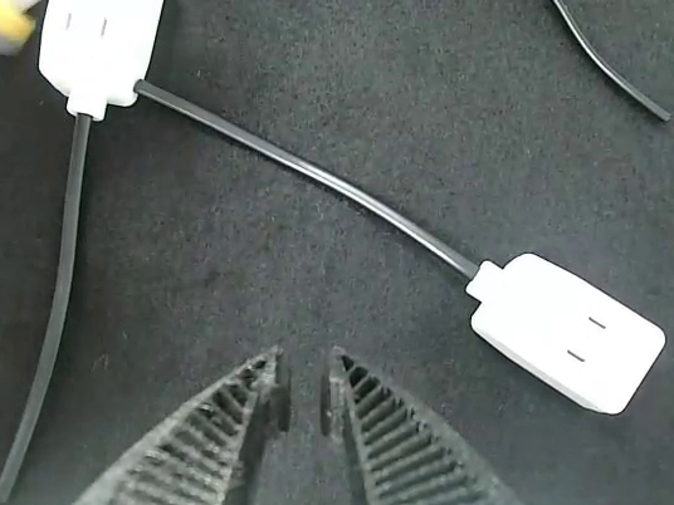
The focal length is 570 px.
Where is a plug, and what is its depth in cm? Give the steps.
Position in the image: (563, 329)
Edge pixels: (476, 274), (641, 380)
Size in the image = sqrt((641 - 476)**2 + (380 - 274)**2) = 196 px
Real size ~ 5.5 cm
Distance from the camera = focal length * real size / size in the image = 570 * 5.5 / 196 = 16.0 cm
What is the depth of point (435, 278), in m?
0.188
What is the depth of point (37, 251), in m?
0.190
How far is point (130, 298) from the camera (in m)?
0.188
